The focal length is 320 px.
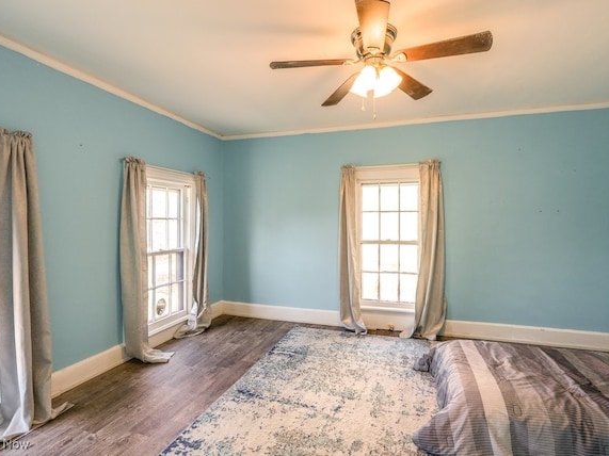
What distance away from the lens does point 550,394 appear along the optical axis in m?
1.82

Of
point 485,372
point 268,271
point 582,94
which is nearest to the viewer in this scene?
point 485,372

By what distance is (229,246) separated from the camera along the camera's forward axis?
4.76m

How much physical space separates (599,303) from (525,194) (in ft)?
4.63

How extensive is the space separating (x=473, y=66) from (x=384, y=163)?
161cm

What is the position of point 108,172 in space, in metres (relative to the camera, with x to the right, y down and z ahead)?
(-1.85, -0.53, 3.02)

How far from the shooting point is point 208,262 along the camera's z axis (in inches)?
175

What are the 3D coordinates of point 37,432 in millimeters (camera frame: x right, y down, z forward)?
(-1795, 1376, 2168)

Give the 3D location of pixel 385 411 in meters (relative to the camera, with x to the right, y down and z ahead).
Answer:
(0.60, 1.35, 2.31)

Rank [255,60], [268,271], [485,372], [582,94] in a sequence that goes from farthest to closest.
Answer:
[268,271] > [582,94] > [255,60] > [485,372]

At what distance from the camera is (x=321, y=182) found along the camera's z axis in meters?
4.30

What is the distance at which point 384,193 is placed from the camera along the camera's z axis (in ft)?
13.6

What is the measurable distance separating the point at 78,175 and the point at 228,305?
270cm

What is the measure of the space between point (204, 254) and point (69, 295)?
63.7 inches

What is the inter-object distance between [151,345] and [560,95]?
504cm

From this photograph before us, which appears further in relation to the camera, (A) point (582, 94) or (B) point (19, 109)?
(A) point (582, 94)

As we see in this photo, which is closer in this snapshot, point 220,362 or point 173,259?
point 220,362

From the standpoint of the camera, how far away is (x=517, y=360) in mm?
2292

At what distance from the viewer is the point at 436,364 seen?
2.67 m

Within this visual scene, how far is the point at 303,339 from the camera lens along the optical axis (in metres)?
3.75

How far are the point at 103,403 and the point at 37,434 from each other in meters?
0.41

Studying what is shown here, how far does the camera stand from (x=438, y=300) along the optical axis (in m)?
3.78

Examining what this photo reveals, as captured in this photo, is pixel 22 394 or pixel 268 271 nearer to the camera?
pixel 22 394
